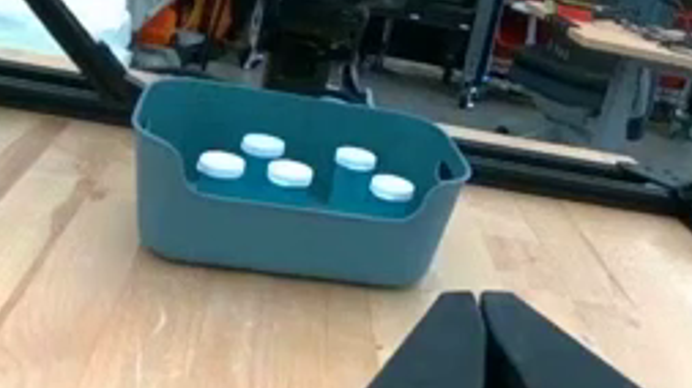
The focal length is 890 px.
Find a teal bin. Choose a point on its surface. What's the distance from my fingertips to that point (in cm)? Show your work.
Where the fingertips would meet: pixel (472, 324), depth ~ 10.9 cm
Teal bin: pixel (203, 228), depth ~ 50.8 cm
Ahead = object depth - fingertip depth = 50.8 - 10.9 = 39.9 cm
Right of the fingertips ~ -11.5 cm
Down from the fingertips ~ 1.2 cm
Total distance = sqrt(ahead**2 + right**2 + down**2) = sqrt(39.9**2 + (-11.5)**2 + 1.2**2) = 41.5 cm
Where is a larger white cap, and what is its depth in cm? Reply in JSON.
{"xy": [263, 146], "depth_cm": 55.8}
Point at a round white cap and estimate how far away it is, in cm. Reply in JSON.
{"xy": [392, 187], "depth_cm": 53.8}
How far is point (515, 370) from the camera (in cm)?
8.3
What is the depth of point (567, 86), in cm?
356.6
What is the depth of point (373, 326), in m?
0.499
